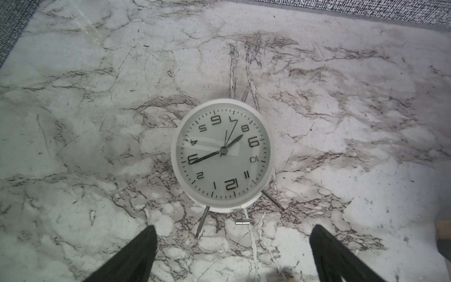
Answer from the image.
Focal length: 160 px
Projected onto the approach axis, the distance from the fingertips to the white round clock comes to 8.4 cm.
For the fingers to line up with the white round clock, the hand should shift 0.7 cm to the left.
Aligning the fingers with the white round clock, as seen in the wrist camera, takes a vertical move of 1.6 cm up.
